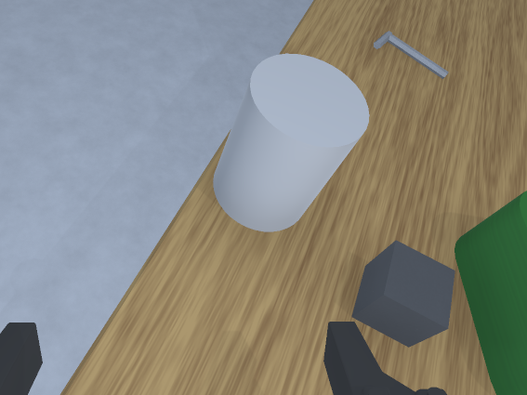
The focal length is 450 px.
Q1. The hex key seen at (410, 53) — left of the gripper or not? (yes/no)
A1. no

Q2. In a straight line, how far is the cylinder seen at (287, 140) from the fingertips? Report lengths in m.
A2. 0.083

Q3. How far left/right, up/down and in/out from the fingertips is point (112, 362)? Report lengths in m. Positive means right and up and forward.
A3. (-0.031, -0.033, 0.026)

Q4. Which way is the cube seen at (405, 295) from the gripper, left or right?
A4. right

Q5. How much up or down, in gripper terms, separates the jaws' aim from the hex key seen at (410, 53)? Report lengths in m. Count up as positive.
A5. 0.059

